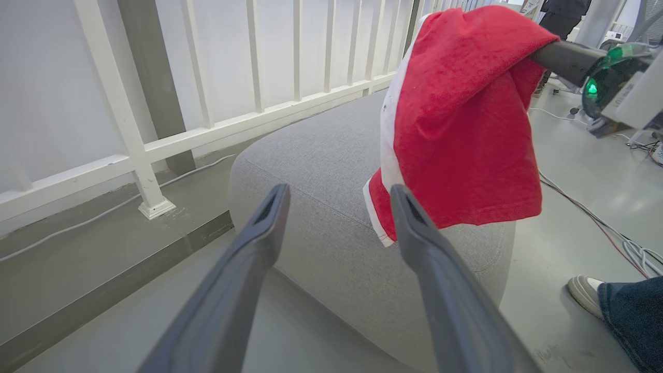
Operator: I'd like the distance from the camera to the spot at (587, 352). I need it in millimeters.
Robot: about 544 mm
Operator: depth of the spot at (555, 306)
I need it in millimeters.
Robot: about 643 mm
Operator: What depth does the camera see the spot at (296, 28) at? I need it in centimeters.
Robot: about 89.3 cm
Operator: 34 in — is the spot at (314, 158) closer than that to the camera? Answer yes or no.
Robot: yes
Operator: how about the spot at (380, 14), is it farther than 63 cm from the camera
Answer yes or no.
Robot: yes
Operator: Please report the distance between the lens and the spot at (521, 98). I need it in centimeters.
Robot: about 21.6 cm
